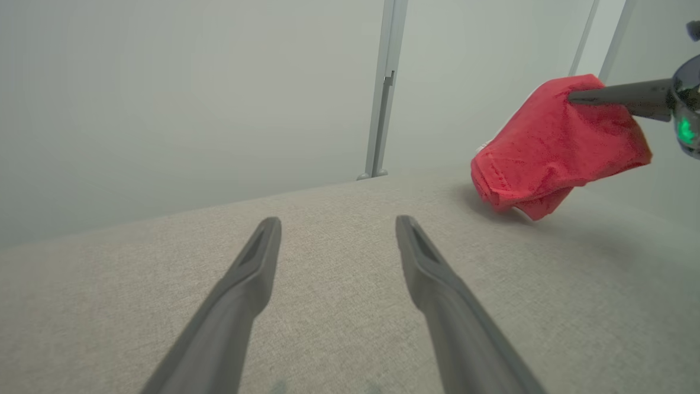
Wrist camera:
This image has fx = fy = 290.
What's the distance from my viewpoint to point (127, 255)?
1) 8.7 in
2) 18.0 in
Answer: 1
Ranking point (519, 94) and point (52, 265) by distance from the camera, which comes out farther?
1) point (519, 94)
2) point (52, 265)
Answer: 1
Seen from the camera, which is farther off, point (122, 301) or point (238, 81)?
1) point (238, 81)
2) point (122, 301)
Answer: 1
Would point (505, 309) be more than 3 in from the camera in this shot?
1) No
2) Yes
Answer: 2
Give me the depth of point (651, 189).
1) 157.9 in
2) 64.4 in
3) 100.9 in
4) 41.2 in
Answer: 4
